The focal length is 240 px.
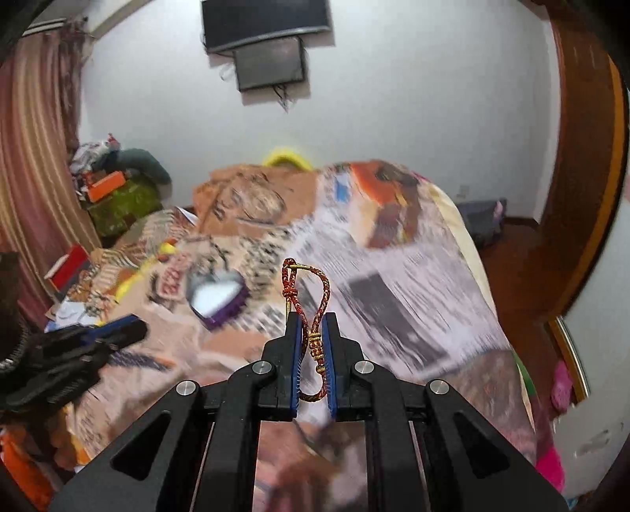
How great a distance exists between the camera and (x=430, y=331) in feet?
0.86

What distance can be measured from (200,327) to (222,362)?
0.407ft

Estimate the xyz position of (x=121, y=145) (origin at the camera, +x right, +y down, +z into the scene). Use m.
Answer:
(-1.481, -0.914, 1.344)

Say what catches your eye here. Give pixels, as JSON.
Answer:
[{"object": "red braided bracelet", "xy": [311, 315]}]

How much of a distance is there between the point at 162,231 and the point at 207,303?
0.85 m

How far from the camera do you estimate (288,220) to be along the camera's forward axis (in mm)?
676

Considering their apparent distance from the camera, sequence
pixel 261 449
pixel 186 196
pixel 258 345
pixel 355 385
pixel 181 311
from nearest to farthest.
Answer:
pixel 355 385, pixel 261 449, pixel 258 345, pixel 181 311, pixel 186 196

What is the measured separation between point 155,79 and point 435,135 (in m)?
1.88

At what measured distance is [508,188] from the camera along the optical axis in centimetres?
129.8

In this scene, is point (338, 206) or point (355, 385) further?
point (338, 206)

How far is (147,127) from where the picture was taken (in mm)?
1277

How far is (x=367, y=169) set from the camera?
0.76 meters

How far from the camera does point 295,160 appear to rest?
1393mm

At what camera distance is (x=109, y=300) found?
0.60 metres

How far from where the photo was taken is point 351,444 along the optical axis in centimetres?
15.2

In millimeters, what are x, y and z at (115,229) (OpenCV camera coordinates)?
(-1351, -222, 1311)

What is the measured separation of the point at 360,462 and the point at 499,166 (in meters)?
1.88
